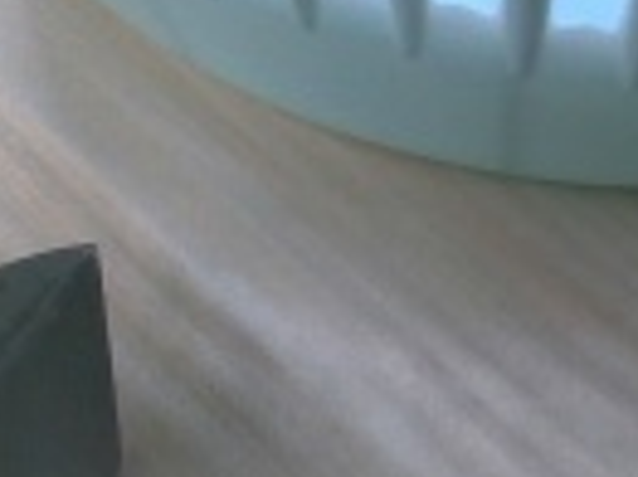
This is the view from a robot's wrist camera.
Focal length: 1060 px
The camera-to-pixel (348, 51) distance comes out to 100 mm.
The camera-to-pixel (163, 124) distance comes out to 125 mm.
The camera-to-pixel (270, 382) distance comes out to 108 mm.
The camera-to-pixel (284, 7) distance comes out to 97 mm.
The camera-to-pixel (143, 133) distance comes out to 125 mm.
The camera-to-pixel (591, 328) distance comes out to 107 mm.
